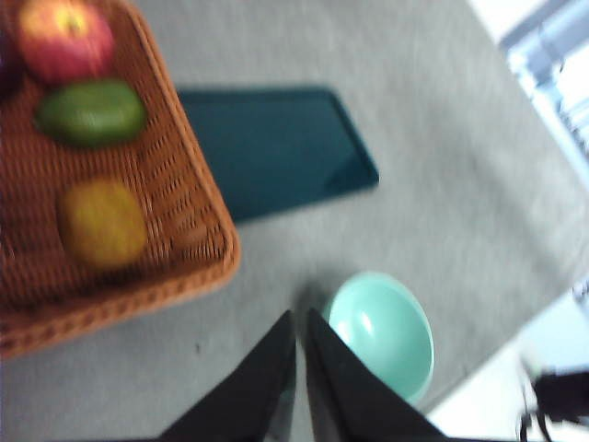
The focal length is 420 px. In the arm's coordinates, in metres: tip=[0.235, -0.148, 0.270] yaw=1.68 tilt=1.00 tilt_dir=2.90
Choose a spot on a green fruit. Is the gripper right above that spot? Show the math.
Green fruit: pixel (95, 114)
Going straight down, the gripper lands at: (148, 420)
Gap right in the picture: about -0.091 m
Gap up in the picture: about 0.206 m
Picture right, in the arm's axes = (cos(yaw), sin(yaw)) = (cos(1.68), sin(1.68)) = (-0.109, 0.994)
Picture up, in the arm's axes = (-sin(yaw), cos(yaw)) = (-0.994, -0.109)
Move = gap right * picture right + gap up * picture up = -0.091 * (-0.109, 0.994) + 0.206 * (-0.994, -0.109) = (-0.195, -0.113) m
Target = tip + move = (0.235, -0.148) + (-0.195, -0.113) = (0.040, -0.261) m
Distance to move = sqrt((-0.195)^2 + (-0.113)^2) = 0.225 m
Lined up (within 0.02 m)? 0.225 >= 0.02, so no
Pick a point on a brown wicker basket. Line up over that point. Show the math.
Brown wicker basket: pixel (53, 299)
Going straight down, the gripper lands at: (148, 420)
Gap right in the picture: about -0.083 m
Gap up in the picture: about 0.075 m
Picture right, in the arm's axes = (cos(yaw), sin(yaw)) = (cos(1.68), sin(1.68)) = (-0.109, 0.994)
Picture up, in the arm's axes = (-sin(yaw), cos(yaw)) = (-0.994, -0.109)
Move = gap right * picture right + gap up * picture up = -0.083 * (-0.109, 0.994) + 0.075 * (-0.994, -0.109) = (-0.066, -0.091) m
Target = tip + move = (0.235, -0.148) + (-0.066, -0.091) = (0.169, -0.239) m
Distance to move = sqrt((-0.066)^2 + (-0.091)^2) = 0.112 m
Lined up before the move (within 0.02 m)? 0.112 >= 0.02, so no
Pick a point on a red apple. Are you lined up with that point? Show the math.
Red apple: pixel (66, 40)
Going straight down, the gripper lands at: (148, 420)
Gap right in the picture: about -0.123 m
Gap up in the picture: about 0.249 m
Picture right, in the arm's axes = (cos(yaw), sin(yaw)) = (cos(1.68), sin(1.68)) = (-0.109, 0.994)
Picture up, in the arm's axes = (-sin(yaw), cos(yaw)) = (-0.994, -0.109)
Move = gap right * picture right + gap up * picture up = -0.123 * (-0.109, 0.994) + 0.249 * (-0.994, -0.109) = (-0.234, -0.149) m
Target = tip + move = (0.235, -0.148) + (-0.234, -0.149) = (0.001, -0.297) m
Distance to move = sqrt((-0.234)^2 + (-0.149)^2) = 0.277 m
Lined up (within 0.02 m)? 0.277 >= 0.02, so no
